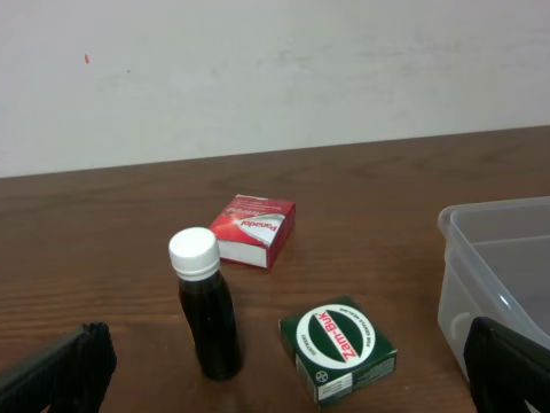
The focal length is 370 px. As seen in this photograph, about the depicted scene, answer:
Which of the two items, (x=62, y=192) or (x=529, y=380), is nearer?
(x=529, y=380)

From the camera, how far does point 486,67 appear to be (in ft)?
1.836

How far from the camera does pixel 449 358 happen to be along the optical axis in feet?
0.882

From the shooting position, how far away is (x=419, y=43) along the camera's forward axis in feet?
1.761

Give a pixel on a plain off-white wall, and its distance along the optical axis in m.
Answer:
[253, 69], 0.545 m

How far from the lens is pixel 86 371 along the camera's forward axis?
85mm

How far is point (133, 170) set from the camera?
59.7 cm

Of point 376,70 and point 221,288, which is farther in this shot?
point 376,70

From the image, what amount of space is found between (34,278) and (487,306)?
1.346 feet

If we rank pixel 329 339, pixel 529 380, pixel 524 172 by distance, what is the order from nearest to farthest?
pixel 529 380 → pixel 329 339 → pixel 524 172

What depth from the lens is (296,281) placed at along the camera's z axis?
1.155 feet

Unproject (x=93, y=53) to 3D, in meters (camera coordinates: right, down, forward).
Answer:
(-0.255, -0.215, 0.523)

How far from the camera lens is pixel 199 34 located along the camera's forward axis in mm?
517

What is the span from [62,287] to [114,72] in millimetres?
321

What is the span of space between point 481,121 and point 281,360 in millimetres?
535

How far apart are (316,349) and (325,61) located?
42.8cm

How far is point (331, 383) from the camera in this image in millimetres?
235

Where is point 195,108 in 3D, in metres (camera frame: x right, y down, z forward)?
(-0.122, -0.150, 0.571)
